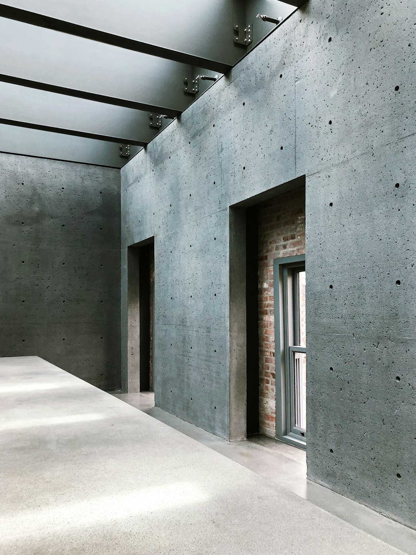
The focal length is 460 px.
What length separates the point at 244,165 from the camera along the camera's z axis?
4375mm

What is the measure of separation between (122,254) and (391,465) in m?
5.98

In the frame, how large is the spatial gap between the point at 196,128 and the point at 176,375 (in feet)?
9.95

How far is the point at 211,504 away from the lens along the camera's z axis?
4.19 ft

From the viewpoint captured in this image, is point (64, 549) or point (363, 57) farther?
point (363, 57)

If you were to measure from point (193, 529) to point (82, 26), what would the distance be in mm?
3970

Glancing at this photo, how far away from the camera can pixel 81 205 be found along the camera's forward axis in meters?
7.71

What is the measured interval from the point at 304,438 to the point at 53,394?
8.26 feet

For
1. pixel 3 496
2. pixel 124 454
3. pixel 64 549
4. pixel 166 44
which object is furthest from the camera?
pixel 166 44

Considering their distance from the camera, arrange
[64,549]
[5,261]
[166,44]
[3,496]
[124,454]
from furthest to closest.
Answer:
[5,261] > [166,44] > [124,454] > [3,496] > [64,549]

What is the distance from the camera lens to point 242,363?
472 cm

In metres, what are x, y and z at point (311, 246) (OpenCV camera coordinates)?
(0.78, -0.23, 3.45)

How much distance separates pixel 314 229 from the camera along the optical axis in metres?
3.44

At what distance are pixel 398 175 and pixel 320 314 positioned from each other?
1.12 m

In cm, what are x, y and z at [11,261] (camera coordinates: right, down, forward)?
(-307, -24, 714)

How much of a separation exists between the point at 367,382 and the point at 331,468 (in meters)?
0.73

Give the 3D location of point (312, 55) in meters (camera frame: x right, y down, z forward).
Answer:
(0.79, -1.68, 3.46)

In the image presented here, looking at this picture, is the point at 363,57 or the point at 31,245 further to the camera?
the point at 31,245

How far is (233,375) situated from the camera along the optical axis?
466 centimetres

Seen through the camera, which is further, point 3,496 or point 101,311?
point 101,311

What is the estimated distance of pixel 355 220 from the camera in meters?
3.06

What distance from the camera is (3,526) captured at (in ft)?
3.85

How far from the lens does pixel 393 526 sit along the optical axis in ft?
8.77
